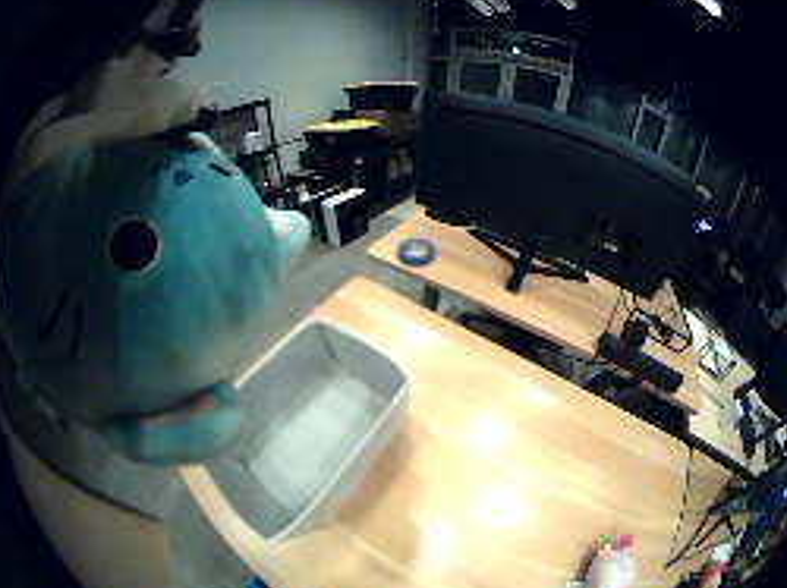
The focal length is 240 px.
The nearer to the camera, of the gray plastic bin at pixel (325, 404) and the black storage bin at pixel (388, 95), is the gray plastic bin.
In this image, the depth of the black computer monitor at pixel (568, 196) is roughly 48.2 cm.
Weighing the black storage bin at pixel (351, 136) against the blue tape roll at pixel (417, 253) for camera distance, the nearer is the blue tape roll.
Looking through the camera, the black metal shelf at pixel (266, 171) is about 204.4 cm away.
